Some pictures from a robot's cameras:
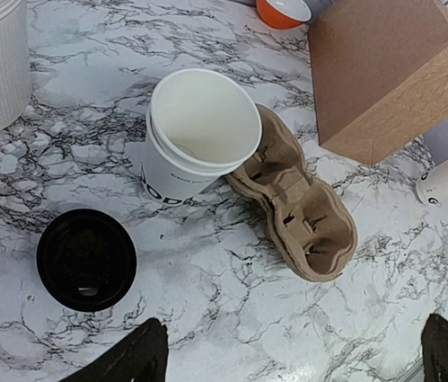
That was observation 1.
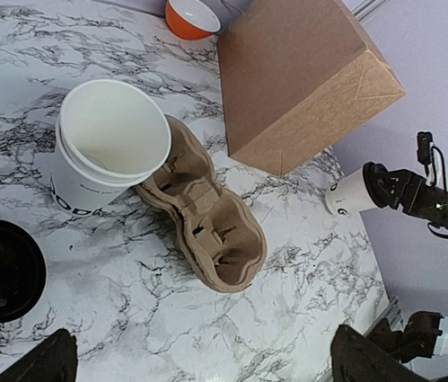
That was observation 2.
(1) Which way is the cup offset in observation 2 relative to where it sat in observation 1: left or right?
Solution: left
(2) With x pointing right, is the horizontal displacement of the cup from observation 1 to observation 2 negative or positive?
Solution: negative
